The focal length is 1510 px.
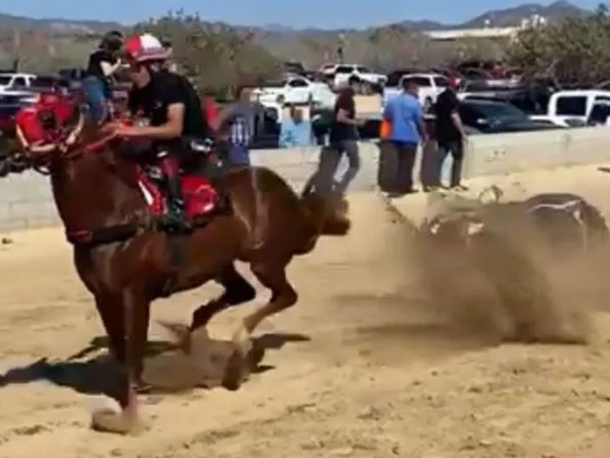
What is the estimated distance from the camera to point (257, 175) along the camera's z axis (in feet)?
31.8

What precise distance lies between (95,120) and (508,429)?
9.35ft

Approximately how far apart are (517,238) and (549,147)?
16954mm

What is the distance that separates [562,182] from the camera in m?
26.5

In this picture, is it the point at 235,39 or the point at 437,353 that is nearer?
the point at 437,353

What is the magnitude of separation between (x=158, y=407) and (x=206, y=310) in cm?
132

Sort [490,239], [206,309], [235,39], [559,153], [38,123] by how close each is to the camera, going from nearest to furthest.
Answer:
[38,123], [206,309], [490,239], [559,153], [235,39]

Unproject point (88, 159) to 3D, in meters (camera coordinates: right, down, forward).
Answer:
(-1.19, -0.38, 8.28)

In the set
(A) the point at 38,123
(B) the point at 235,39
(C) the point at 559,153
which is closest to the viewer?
(A) the point at 38,123

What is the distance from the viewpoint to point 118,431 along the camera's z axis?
327 inches

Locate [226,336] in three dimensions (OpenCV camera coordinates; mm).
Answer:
(-591, 808, 11372)

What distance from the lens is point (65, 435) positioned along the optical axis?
828cm

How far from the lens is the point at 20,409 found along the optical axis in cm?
899

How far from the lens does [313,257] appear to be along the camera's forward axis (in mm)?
16657

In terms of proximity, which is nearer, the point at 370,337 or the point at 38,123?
the point at 38,123

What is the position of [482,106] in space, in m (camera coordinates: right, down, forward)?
(3.82, -2.64, 32.37)

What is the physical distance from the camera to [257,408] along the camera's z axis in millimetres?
8889

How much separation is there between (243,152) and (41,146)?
10.7m

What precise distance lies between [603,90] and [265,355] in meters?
36.4

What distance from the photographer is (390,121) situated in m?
22.9

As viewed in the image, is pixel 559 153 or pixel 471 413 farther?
pixel 559 153

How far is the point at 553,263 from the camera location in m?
12.1

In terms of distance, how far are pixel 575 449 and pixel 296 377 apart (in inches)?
107
